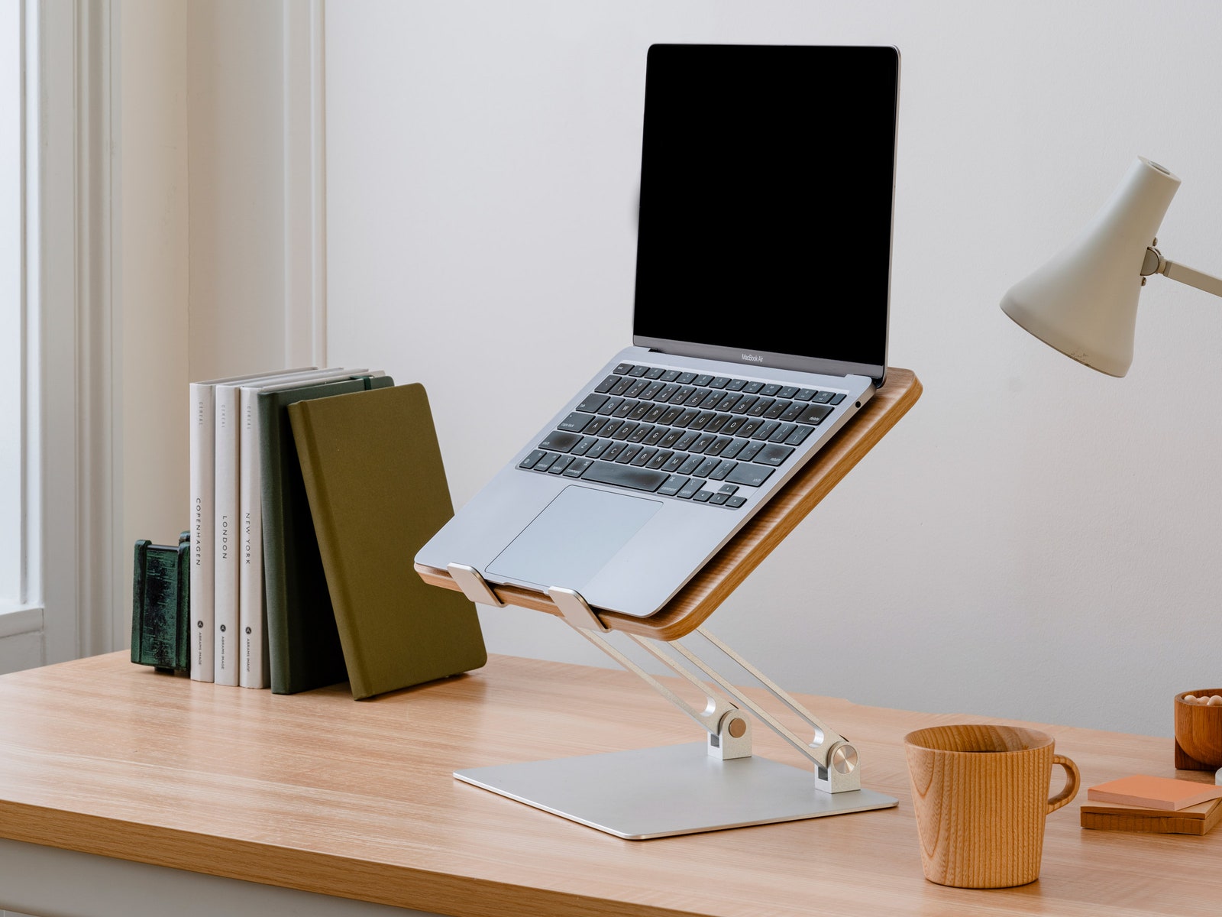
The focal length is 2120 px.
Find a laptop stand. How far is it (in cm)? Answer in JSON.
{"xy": [724, 718], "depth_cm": 144.3}
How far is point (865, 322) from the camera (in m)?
1.35
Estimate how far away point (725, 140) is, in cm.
142.8
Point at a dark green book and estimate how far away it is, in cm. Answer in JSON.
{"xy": [297, 549], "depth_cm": 163.4}
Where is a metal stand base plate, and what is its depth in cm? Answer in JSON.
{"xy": [667, 790], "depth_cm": 137.0}
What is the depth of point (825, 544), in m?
1.92
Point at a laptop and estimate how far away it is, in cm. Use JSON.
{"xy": [714, 328], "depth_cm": 143.7}
